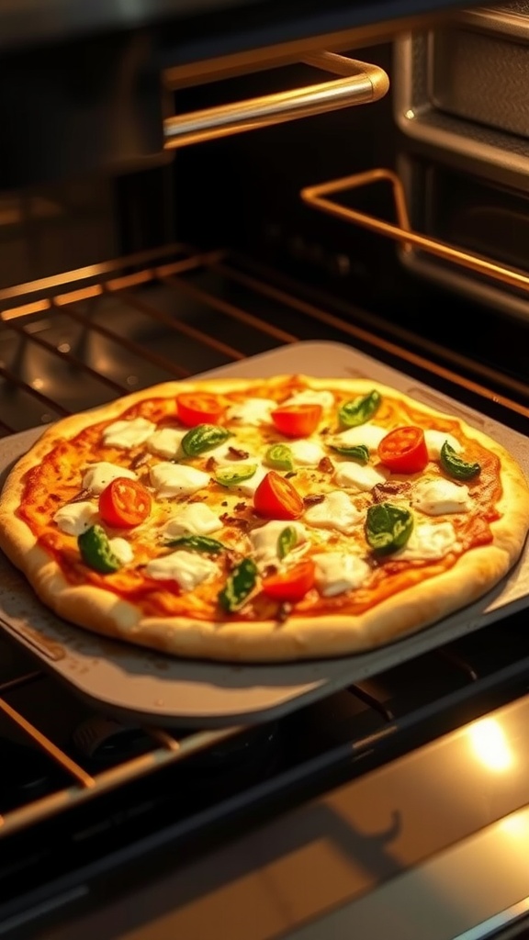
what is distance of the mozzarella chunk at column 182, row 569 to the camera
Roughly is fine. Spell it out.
four feet

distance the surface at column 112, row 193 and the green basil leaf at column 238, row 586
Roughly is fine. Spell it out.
two feet

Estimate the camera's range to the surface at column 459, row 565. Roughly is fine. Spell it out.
four feet

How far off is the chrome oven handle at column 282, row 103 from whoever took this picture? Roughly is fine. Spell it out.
four feet

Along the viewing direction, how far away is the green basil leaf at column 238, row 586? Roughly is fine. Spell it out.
four feet

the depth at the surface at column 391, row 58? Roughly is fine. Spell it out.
five feet

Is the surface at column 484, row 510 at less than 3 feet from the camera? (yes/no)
no

